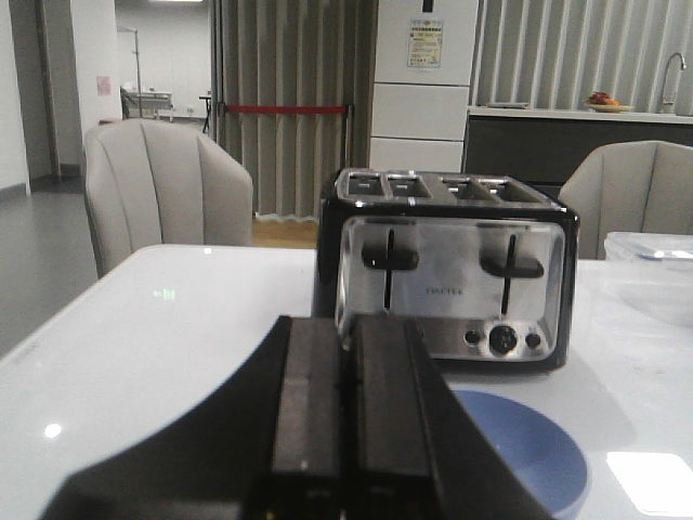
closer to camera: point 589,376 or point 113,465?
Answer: point 113,465
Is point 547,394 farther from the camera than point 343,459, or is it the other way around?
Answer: point 547,394
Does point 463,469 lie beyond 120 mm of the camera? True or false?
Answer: False.
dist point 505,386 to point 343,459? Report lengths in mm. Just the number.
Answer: 498
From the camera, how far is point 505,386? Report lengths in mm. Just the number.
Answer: 531
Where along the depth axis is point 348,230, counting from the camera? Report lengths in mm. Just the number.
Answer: 498
